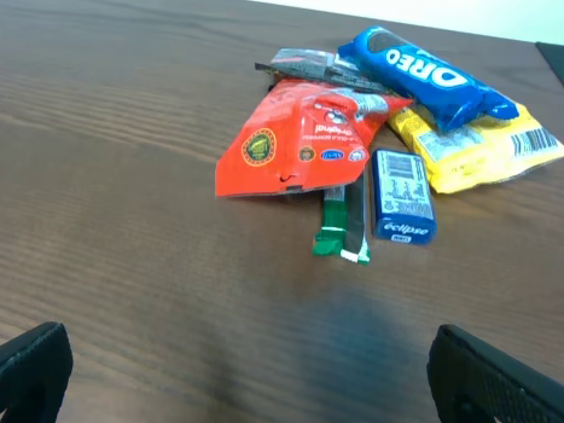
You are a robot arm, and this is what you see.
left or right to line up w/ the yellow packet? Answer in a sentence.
To line up with the yellow packet, the gripper must shift right.
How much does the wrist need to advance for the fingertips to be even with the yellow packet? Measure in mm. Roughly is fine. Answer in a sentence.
Along the gripper's pointing direction, the yellow packet lies ahead of the fingertips by 216 mm.
